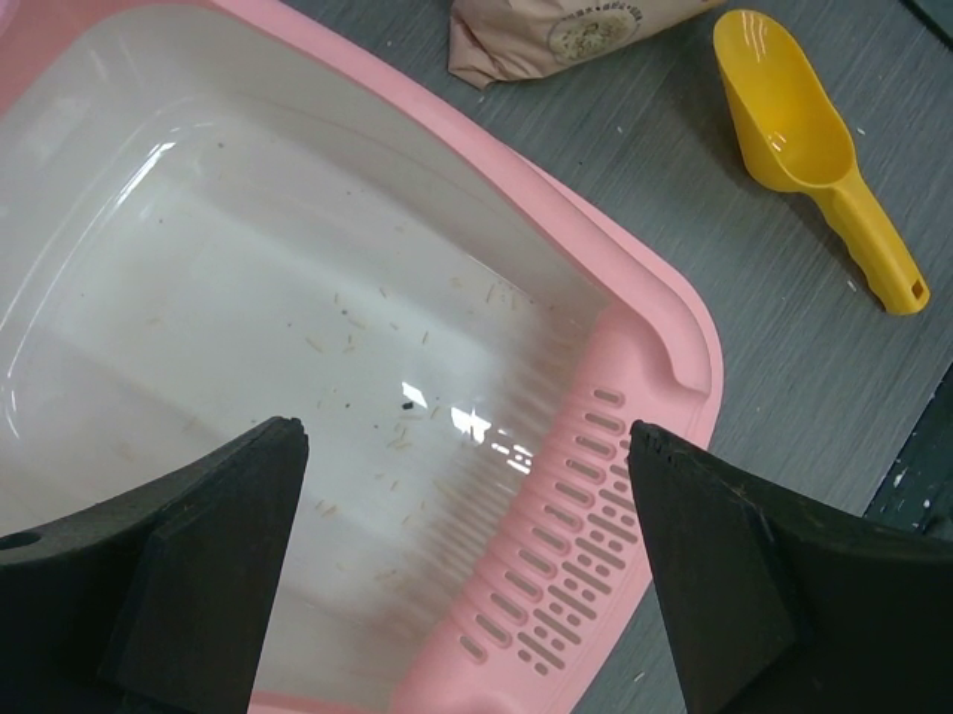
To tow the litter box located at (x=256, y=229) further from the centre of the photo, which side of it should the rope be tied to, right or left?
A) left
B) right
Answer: A
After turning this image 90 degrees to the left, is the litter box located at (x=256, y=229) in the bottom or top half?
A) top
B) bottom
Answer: B
